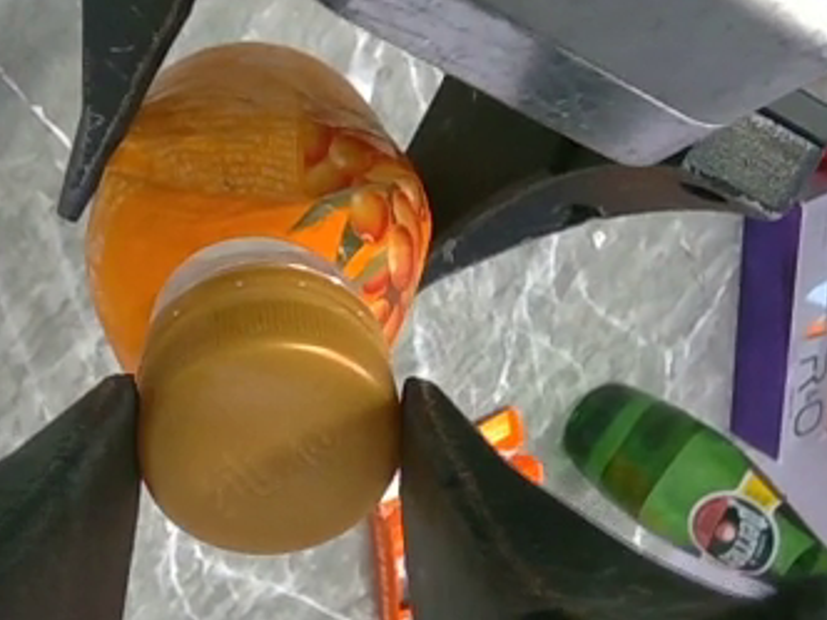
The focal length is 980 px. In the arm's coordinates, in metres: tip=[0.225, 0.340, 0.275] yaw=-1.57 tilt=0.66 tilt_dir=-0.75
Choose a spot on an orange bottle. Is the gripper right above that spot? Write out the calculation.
Orange bottle: pixel (260, 217)
Spot straight below the gripper: (267, 402)
Offset right in the picture ≈ 0.009 m
Offset up in the picture ≈ 0.022 m
Picture right, in the arm's axes = (cos(yaw), sin(yaw)) = (cos(-1.57), sin(-1.57)) = (0.001, -1.000)
Picture up, in the arm's axes = (-sin(yaw), cos(yaw)) = (1.000, 0.001)
Move = offset right × picture right + offset up × picture up = 0.009 × (0.001, -1.000) + 0.022 × (1.000, 0.001) = (0.022, -0.009) m
Goal = tip + move = (0.225, 0.340) + (0.022, -0.009) = (0.247, 0.331) m
Length of the move = √(0.022² + (-0.009)²) = 0.024 m
Lined up (within 0.02 m)? 0.024 ≥ 0.02, so no
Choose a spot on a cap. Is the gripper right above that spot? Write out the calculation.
Cap: pixel (270, 404)
Spot straight below the gripper: (267, 402)
Offset right in the picture ≈ -0.004 m
Offset up in the picture ≈ 0.006 m
Picture right, in the arm's axes = (cos(yaw), sin(yaw)) = (cos(-1.57), sin(-1.57)) = (0.001, -1.000)
Picture up, in the arm's axes = (-sin(yaw), cos(yaw)) = (1.000, 0.001)
Move = offset right × picture right + offset up × picture up = -0.004 × (0.001, -1.000) + 0.006 × (1.000, 0.001) = (0.006, 0.004) m
Goal = tip + move = (0.225, 0.340) + (0.006, 0.004) = (0.231, 0.344) m
Length of the move = √(0.006² + 0.004²) = 0.007 m
Lined up (within 0.02 m)? 0.007 < 0.02, so yes
